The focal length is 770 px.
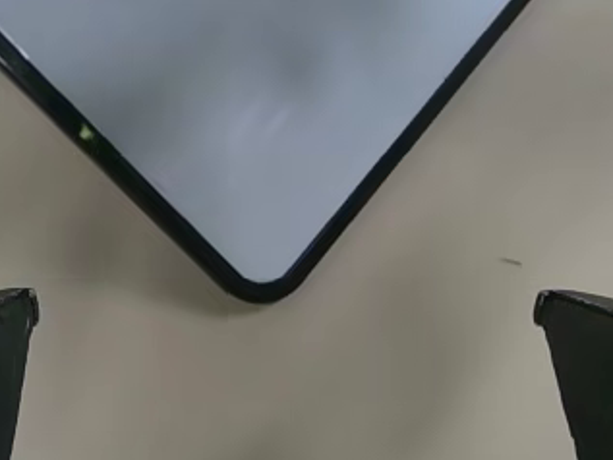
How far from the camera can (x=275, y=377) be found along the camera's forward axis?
153 mm

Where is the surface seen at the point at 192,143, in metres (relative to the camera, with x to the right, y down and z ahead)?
(-0.022, -0.017, 0.146)

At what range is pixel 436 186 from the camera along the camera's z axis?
170 mm

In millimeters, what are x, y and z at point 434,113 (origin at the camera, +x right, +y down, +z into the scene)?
(28, -26, 175)

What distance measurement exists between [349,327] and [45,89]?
0.247 ft

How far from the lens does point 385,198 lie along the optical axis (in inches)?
6.60

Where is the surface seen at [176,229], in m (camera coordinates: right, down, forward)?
(-0.025, 0.000, 0.147)

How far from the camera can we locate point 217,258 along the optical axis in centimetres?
15.1

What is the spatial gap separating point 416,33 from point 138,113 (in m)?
0.066

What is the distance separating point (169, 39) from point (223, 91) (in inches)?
0.57

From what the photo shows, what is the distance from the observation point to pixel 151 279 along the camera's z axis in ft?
0.525

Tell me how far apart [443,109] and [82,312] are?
0.091 metres

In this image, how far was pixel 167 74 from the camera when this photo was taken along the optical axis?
14.4 cm

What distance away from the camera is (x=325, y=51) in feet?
0.523

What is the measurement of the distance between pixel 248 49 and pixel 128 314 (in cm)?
5.9

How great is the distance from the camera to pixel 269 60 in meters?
0.153

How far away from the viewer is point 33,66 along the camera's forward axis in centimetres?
13.3
